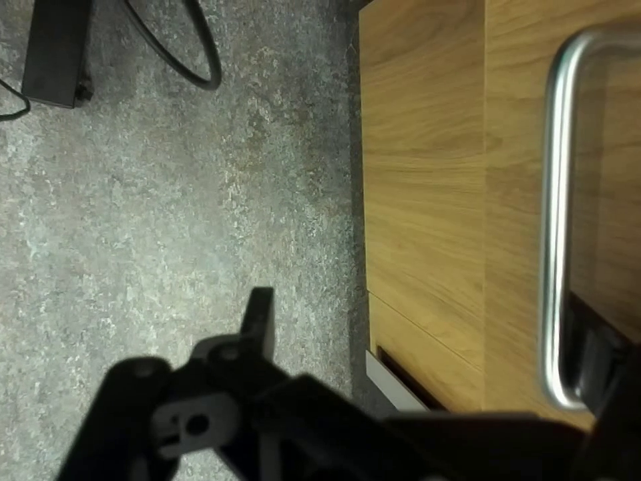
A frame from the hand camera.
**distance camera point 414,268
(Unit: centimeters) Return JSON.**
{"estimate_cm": 67.8}

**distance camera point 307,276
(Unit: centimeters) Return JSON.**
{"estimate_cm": 92.7}

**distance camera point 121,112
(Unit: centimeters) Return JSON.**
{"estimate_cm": 78.9}

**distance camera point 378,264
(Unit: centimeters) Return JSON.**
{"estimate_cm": 79.2}

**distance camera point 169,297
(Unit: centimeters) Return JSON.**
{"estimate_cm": 86.2}

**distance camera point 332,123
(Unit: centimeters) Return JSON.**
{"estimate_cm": 89.1}

